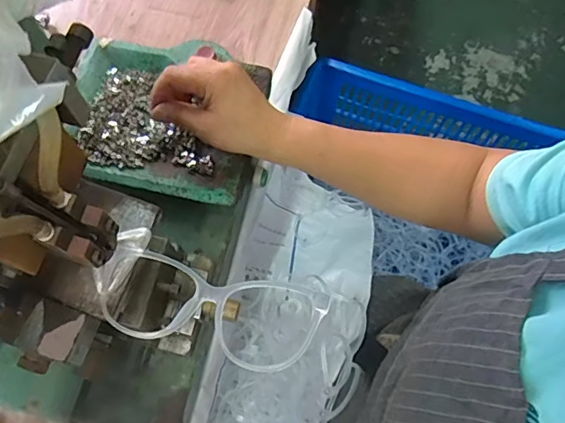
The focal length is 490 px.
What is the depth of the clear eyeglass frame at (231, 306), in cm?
28.8
